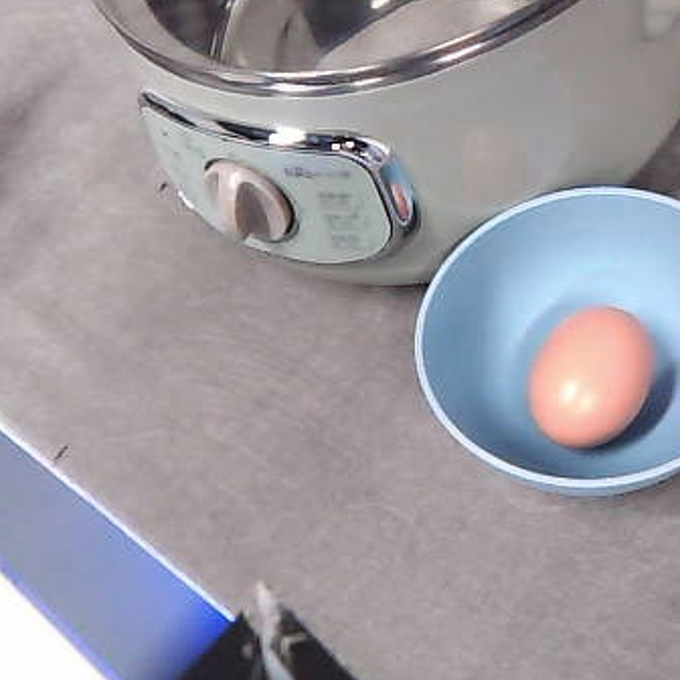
> Find the true width of the egg.
About 42 mm
> Tell me which of the plate and the steamer is more distant from the lens.
The plate
> Give an estimate of the distance between the steamer at pixel (494,126) and the egg at pixel (593,375).
About 95 mm
